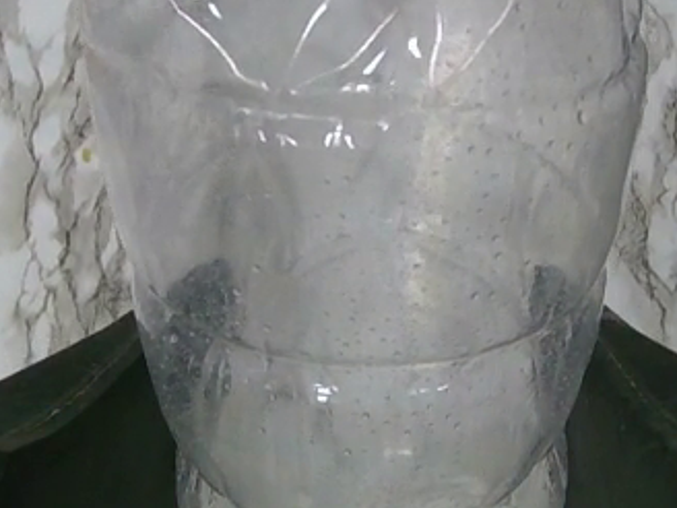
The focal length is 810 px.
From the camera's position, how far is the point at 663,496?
0.224 ft

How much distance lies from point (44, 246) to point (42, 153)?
0.148ft

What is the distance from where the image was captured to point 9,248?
37.6 centimetres

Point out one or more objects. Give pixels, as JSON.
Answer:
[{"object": "clear bottle", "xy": [368, 89]}]

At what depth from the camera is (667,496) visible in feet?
0.219

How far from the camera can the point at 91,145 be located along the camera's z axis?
38.0 centimetres

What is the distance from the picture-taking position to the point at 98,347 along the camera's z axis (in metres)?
0.109

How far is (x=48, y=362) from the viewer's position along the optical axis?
0.104m

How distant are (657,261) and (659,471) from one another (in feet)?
0.876

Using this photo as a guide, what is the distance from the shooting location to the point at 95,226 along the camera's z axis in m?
0.370

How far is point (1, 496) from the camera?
0.070m

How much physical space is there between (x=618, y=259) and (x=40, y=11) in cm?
30.0

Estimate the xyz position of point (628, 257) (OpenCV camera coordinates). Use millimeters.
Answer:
(117, 1, 319)

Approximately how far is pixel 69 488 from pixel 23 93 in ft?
1.152

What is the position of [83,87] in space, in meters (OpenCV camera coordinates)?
(-0.120, -0.079, 0.389)
